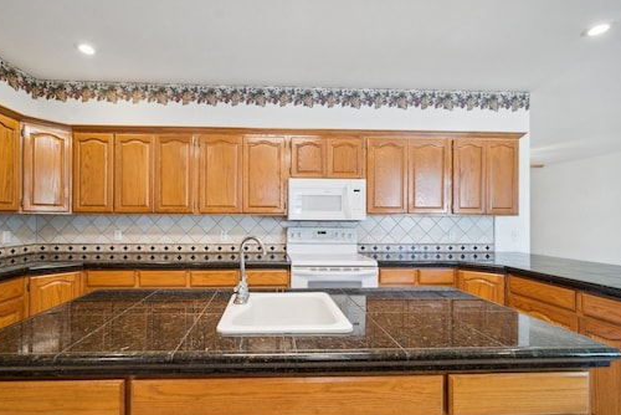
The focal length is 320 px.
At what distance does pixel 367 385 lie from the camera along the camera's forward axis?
0.92 metres

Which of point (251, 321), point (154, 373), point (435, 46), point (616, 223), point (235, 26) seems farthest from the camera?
point (616, 223)

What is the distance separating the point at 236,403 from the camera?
2.84 feet

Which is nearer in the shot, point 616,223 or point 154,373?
point 154,373

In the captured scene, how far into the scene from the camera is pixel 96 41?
89.9 inches

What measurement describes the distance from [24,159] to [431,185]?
146 inches

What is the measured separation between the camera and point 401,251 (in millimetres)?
3487

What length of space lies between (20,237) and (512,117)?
5.09 m

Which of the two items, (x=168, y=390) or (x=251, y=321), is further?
(x=251, y=321)

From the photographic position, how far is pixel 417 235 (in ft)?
11.6

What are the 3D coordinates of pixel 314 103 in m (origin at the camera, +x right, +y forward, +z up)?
(0.02, 3.37, 1.08)

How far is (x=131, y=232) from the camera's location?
3.09 meters

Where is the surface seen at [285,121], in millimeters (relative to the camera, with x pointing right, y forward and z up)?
(-285, 3321, 895)

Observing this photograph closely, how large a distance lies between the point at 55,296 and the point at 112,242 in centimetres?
74

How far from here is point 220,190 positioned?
296cm

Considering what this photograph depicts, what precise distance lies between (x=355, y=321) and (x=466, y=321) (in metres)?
0.40

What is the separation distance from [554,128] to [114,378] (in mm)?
5818

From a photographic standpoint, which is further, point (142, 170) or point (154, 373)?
point (142, 170)

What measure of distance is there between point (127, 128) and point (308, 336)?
2.76 meters

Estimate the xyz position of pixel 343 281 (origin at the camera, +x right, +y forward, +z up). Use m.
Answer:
(0.27, 2.83, -0.65)

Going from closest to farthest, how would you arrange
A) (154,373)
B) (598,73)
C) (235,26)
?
(154,373) < (235,26) < (598,73)

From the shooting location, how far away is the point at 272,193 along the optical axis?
304 centimetres

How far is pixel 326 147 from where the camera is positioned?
3128 mm
